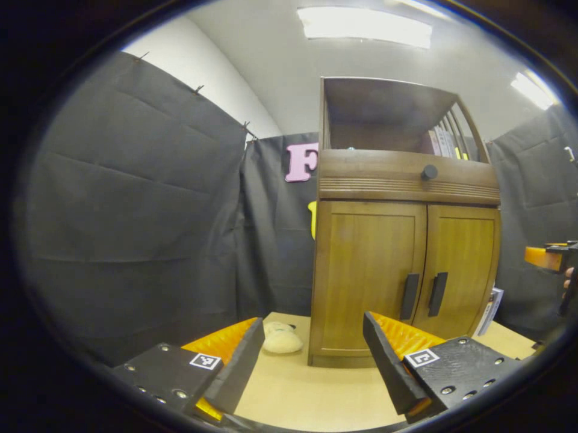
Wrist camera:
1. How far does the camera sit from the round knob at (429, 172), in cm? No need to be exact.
About 31 centimeters
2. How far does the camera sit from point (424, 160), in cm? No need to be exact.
About 32 centimeters
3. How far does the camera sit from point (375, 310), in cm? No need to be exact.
About 34 centimeters
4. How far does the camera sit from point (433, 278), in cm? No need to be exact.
About 30 centimeters
